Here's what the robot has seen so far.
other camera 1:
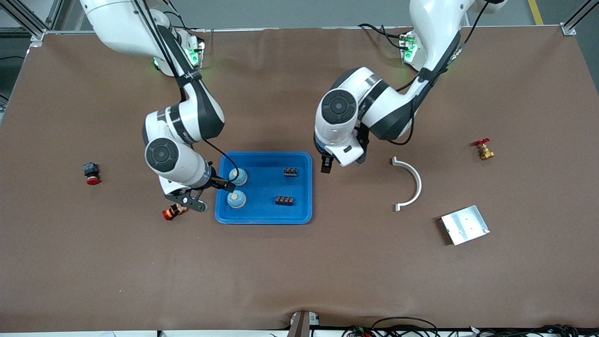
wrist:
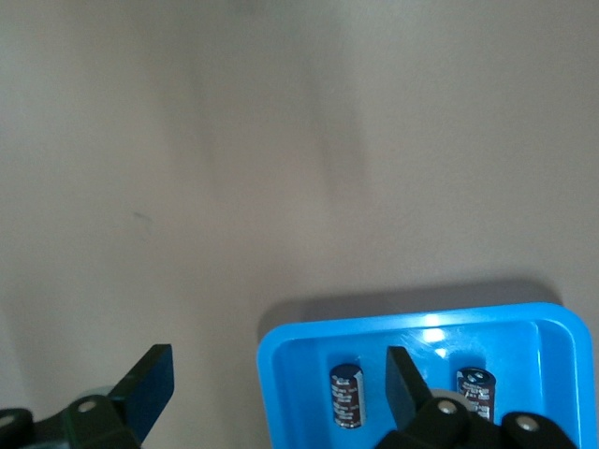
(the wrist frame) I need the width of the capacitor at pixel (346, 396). Approximately 2.7 centimeters.
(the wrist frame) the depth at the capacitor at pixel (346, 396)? Approximately 30.6 centimeters.
